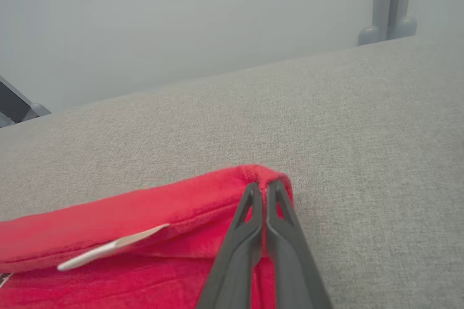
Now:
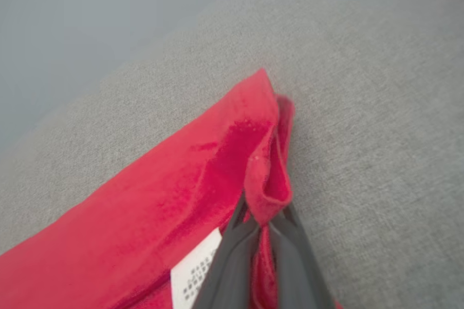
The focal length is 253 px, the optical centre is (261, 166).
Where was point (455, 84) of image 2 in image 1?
[433, 277]
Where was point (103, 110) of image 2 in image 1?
[155, 130]
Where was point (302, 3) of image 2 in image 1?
[349, 124]
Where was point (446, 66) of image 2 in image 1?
[434, 257]
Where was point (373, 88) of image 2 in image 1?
[371, 244]
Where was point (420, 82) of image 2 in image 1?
[408, 260]
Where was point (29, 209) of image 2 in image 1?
[63, 192]
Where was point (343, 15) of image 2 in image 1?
[376, 158]
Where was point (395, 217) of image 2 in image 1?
out of view
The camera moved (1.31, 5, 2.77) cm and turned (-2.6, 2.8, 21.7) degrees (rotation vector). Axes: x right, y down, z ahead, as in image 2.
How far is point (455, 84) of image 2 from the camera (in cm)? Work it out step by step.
Match in image 1: (433, 277)
Lens distortion: small
Without the rotation = (433, 277) rotated by (2.6, -2.8, -21.7) degrees = (439, 195)
Parallax in y = 195 − 84 = 111 px
Pixels from centre = 195 − 166 = 29 px
Depth = (focal length × move down − pixels from centre × move ahead) ÷ parallax = (253 × 5 − 29 × 2.77) ÷ 111 = (1265 − 80.33) ÷ 111 = 1184.67 ÷ 111 = 10.7 cm
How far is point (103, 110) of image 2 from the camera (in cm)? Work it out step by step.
Match in image 1: (155, 130)
Lens distortion: small
Without the rotation = (155, 130) rotated by (2.6, -2.8, -21.7) degrees = (132, 163)
Parallax in y = 163 − 110 = 53 px
Pixels from centre = 163 − 166 = -3 px
Depth = (focal length × move down − pixels from centre × move ahead) ÷ parallax = (253 × 5 − (-3) × 2.77) ÷ 53 = (1265 − (-8.31)) ÷ 53 = 1273.31 ÷ 53 = 24.0 cm
